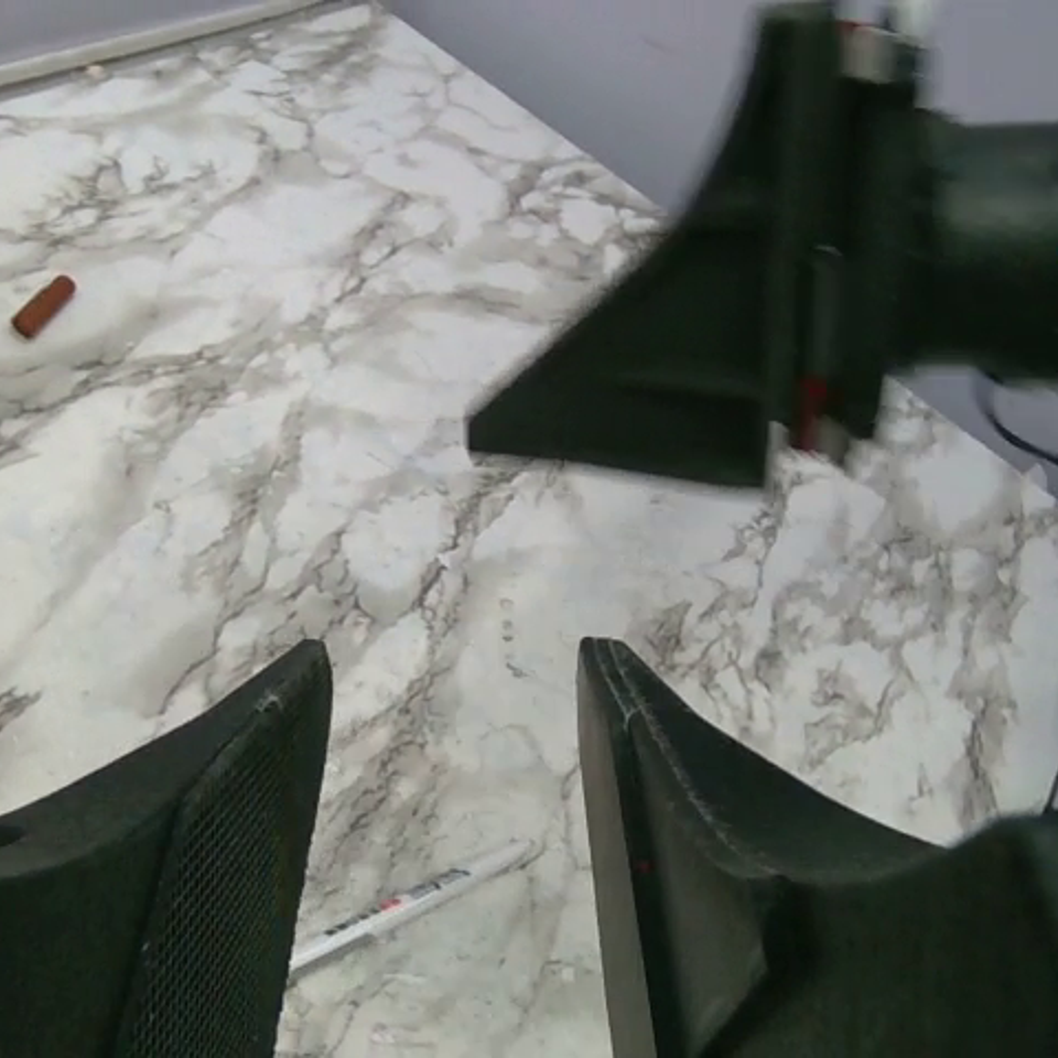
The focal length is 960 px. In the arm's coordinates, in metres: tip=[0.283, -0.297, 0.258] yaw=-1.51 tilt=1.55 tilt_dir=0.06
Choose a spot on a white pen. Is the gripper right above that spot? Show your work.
White pen: at (364, 926)
Spot straight below the gripper: (270, 1009)
Gap right in the image ~ 0.030 m
Gap up in the image ~ 0.030 m
Image right, in the arm's axes = (cos(yaw), sin(yaw)) = (cos(-1.51), sin(-1.51)) = (0.061, -0.998)
Image up, in the arm's axes = (-sin(yaw), cos(yaw)) = (0.998, 0.061)
Move = gap right * image right + gap up * image up = 0.030 * (0.061, -0.998) + 0.030 * (0.998, 0.061) = (0.032, -0.028) m
Goal = tip + move = (0.283, -0.297) + (0.032, -0.028) = (0.315, -0.325) m
Length of the move = sqrt(0.032**2 + (-0.028)**2) = 0.043 m
Lined up (within 0.02 m)? 0.043 >= 0.02, so no
